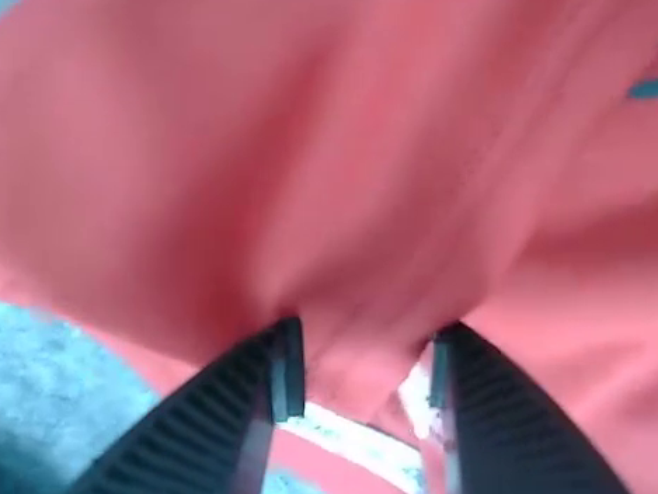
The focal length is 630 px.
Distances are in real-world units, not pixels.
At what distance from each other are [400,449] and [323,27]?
9.6cm

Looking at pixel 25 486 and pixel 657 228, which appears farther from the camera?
pixel 25 486

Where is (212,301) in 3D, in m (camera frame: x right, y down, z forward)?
(-0.025, 0.012, 0.138)

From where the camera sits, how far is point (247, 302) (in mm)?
137

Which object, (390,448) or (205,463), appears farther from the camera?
(390,448)

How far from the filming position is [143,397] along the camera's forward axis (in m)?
0.166

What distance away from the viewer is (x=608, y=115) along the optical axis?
122 millimetres

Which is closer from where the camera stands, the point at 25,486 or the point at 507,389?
the point at 507,389

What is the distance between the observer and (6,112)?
12.4 centimetres

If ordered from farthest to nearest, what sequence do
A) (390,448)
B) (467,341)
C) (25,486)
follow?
(25,486)
(390,448)
(467,341)

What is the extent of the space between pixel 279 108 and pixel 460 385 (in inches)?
2.44

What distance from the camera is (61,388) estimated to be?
0.168m

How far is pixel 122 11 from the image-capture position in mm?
117

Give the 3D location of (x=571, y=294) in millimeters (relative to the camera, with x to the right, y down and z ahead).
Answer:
(50, 10, 129)

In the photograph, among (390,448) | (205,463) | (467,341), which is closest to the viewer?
(205,463)

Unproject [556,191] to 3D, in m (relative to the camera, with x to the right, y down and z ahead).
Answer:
(0.046, -0.011, 0.126)

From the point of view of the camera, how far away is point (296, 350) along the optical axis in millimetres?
124

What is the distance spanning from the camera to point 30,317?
0.528 ft

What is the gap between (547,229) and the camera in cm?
12.9

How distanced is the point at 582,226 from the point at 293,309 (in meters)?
0.062

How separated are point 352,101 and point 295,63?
0.013m

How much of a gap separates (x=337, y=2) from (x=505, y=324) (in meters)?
0.073

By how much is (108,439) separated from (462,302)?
0.104m
